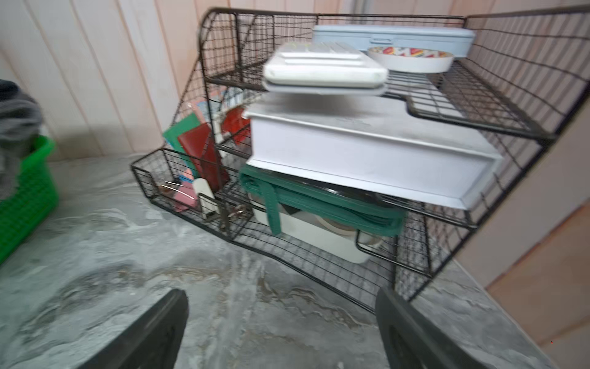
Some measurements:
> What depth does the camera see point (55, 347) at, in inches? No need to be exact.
8 inches.
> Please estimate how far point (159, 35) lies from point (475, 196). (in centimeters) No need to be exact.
55 centimeters.
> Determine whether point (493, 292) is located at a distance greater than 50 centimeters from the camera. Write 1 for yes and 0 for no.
0
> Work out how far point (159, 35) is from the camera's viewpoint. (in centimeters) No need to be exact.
42 centimeters.
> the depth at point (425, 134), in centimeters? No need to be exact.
14 centimeters.
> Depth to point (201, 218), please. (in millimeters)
339 millimeters.
